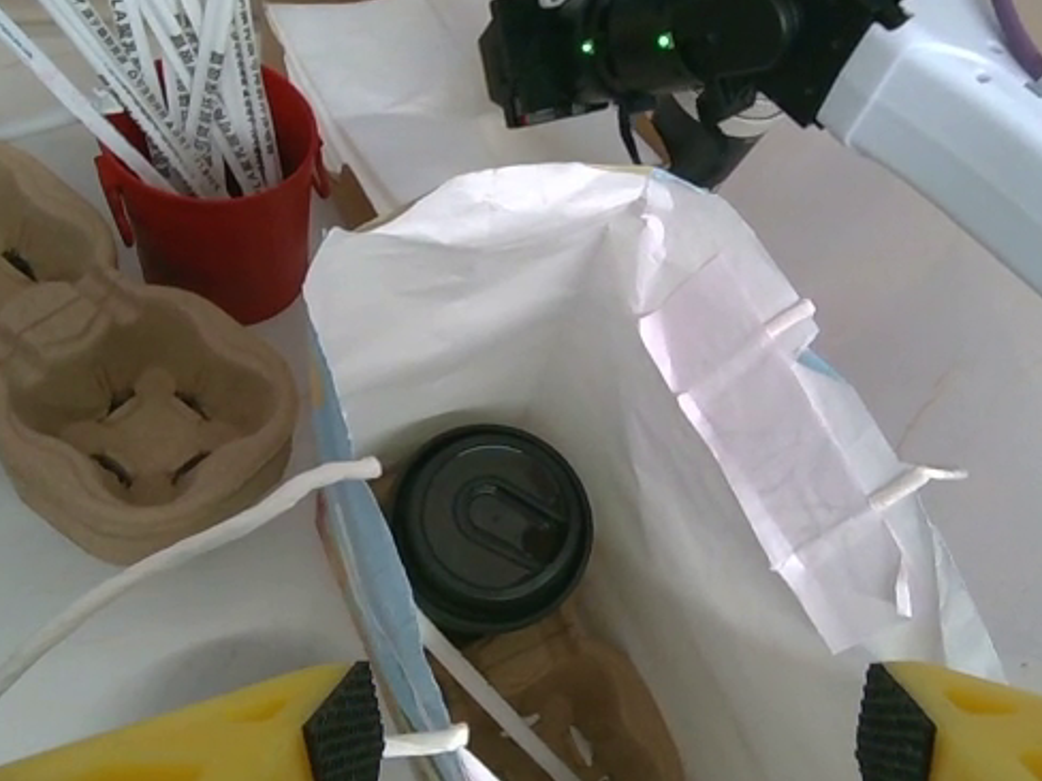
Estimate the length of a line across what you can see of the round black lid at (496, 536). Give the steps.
Physical span ~ 8.5 cm
Opposite edges: (461, 430), (526, 624)
Apparent span = sqrt((526 - 461)**2 + (624 - 430)**2) = 205 px
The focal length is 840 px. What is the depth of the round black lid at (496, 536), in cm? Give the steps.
Depth = focal length * physical span / apparent span = 840 * 8.5 / 205 = 34.8 cm
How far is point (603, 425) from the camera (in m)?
0.361
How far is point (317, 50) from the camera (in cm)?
53.5
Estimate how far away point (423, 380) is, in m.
0.352
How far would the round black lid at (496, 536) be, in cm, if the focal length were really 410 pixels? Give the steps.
Depth = focal length * physical span / apparent span = 410 * 8.5 / 205 = 17.0 cm
